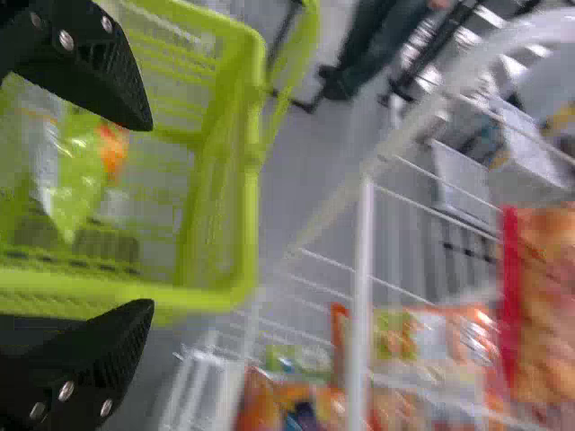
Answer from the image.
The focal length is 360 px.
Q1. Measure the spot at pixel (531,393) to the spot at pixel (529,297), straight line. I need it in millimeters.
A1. About 72 millimeters

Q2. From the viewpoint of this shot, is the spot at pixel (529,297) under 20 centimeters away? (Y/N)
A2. N

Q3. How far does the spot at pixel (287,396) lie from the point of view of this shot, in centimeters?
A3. About 41.3 centimeters

